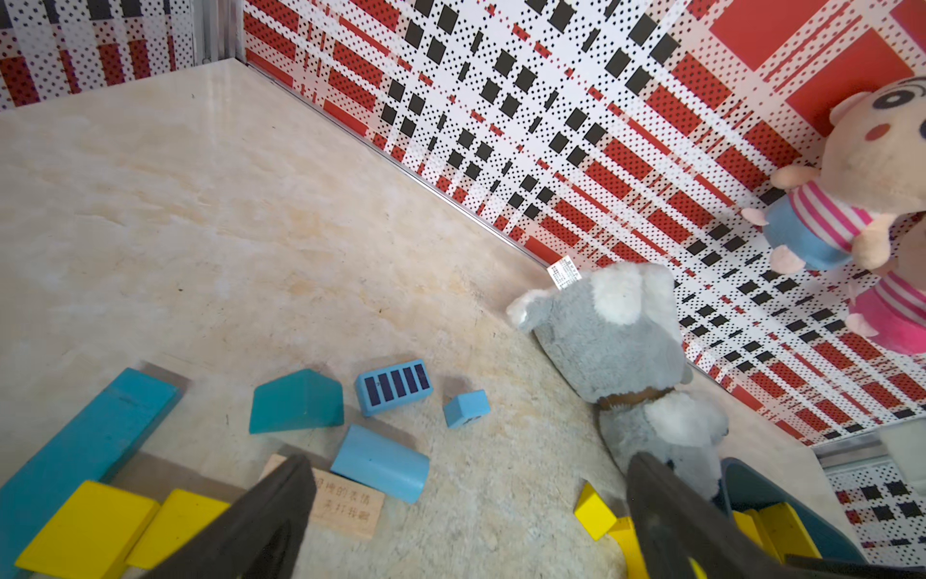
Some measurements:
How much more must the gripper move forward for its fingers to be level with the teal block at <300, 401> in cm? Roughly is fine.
9
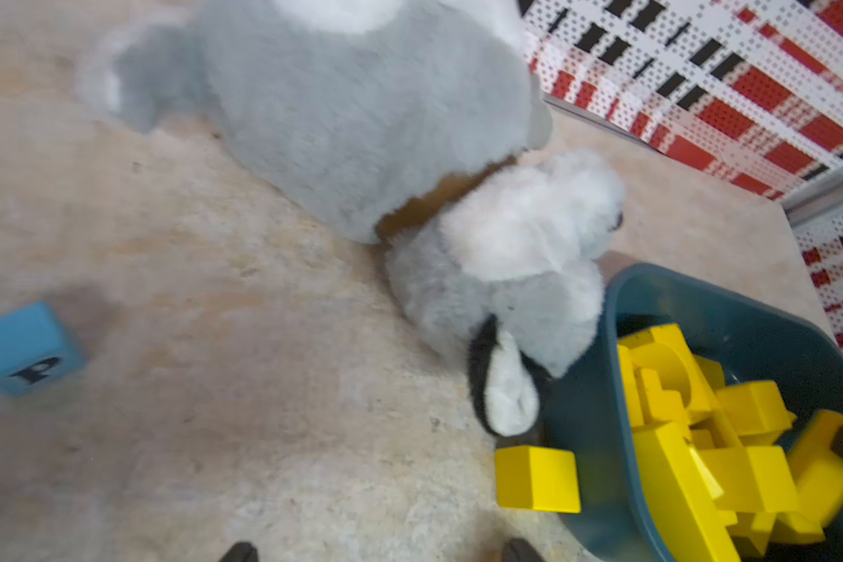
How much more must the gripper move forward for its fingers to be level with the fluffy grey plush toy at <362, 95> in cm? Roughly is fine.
12
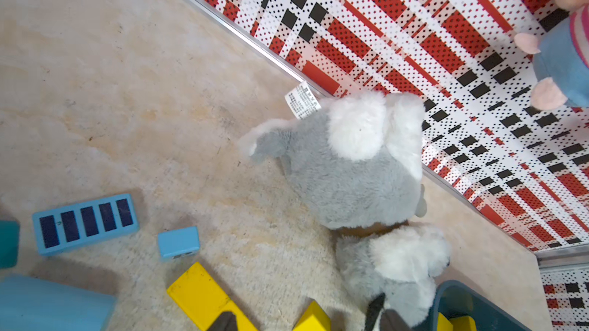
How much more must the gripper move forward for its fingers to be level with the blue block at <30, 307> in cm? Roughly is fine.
4
